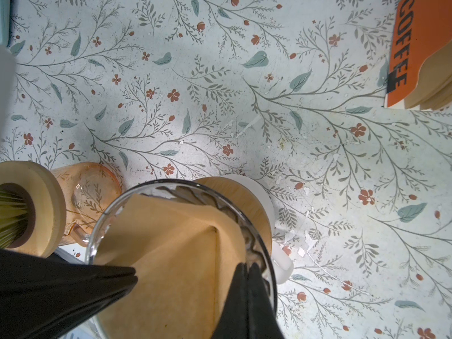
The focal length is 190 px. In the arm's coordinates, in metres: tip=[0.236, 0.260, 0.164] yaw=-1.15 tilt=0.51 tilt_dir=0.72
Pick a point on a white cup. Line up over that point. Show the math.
White cup: pixel (267, 199)
Where the gripper would land: (266, 209)
Gap right in the picture ≈ 0.002 m
Gap up in the picture ≈ 0.012 m
Picture right, in the arm's axes = (cos(yaw), sin(yaw)) = (cos(-1.15), sin(-1.15)) = (0.408, -0.913)
Picture up, in the arm's axes = (-sin(yaw), cos(yaw)) = (0.913, 0.408)
Move = gap right * picture right + gap up * picture up = 0.002 * (0.408, -0.913) + 0.012 * (0.913, 0.408) = (0.012, 0.003) m
New position = tip + move = (0.236, 0.260) + (0.012, 0.003) = (0.248, 0.263) m
Length of the move = sqrt(0.012^2 + 0.003^2) = 0.012 m
Lined up before moving (within 0.02 m)? 0.012 < 0.02, so yes
